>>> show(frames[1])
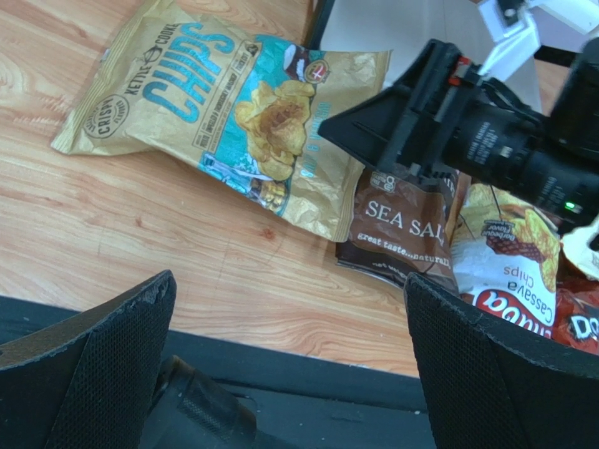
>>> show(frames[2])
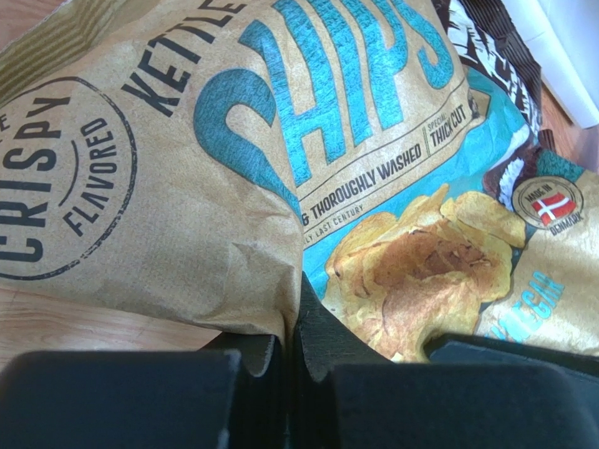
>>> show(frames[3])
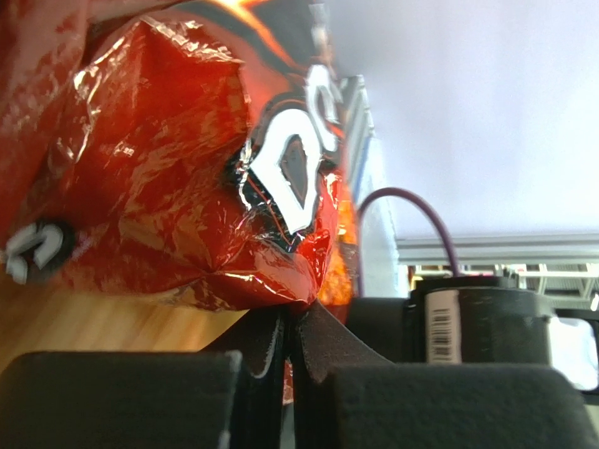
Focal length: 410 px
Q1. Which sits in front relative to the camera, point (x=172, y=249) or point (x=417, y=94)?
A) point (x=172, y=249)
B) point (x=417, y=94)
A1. A)

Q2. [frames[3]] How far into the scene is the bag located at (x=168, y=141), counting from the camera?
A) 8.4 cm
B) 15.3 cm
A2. A)

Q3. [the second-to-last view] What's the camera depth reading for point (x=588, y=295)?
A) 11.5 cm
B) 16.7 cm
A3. B)

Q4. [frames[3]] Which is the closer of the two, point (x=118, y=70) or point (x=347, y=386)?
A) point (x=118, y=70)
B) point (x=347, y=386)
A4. B)

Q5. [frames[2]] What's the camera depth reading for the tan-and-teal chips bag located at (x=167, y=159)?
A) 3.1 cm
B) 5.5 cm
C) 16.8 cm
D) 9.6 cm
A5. D)

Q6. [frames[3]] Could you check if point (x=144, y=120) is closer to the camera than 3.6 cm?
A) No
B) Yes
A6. A)

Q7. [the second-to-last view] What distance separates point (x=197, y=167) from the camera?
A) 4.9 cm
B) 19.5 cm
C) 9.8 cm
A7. C)

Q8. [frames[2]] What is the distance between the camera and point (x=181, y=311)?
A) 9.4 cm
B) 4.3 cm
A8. A)

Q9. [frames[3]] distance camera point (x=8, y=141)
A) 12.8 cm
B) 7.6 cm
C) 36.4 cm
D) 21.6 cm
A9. B)

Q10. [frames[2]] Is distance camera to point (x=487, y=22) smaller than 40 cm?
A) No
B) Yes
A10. B)

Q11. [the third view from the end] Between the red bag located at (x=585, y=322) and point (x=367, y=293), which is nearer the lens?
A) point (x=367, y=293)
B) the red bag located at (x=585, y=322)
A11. A)

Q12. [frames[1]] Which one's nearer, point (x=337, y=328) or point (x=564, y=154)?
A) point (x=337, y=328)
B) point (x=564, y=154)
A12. B)

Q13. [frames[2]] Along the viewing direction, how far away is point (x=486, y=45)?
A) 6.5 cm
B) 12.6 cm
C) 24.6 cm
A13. C)

